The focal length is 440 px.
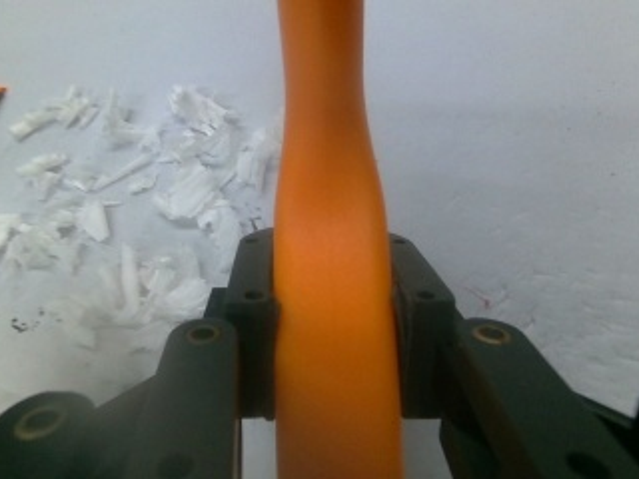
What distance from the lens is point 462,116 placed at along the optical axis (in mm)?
204

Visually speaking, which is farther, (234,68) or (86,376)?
(234,68)

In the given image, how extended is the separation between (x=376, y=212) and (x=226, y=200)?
131 millimetres

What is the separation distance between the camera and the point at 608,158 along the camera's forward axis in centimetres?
18.0

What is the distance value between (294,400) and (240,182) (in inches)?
5.87

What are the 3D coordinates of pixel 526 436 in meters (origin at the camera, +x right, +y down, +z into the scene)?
(0.023, 0.022, 0.051)

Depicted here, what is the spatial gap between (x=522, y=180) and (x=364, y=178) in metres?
0.121

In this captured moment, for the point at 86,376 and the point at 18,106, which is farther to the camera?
the point at 18,106

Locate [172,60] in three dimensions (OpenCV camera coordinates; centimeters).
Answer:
(-9.6, -11.6, 27.4)

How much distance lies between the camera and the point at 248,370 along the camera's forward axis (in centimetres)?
7.9

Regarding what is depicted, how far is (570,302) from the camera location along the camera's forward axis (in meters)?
0.158

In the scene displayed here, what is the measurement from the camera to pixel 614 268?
0.527 ft

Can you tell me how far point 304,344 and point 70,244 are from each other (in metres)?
0.192

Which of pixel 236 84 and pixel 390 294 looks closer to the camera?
pixel 390 294

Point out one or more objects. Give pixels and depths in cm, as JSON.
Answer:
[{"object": "hand brush", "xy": [332, 248], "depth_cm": 8.2}]

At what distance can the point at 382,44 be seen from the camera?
0.237m

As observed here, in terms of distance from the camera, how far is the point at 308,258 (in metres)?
0.082

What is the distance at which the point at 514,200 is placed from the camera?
0.180 meters
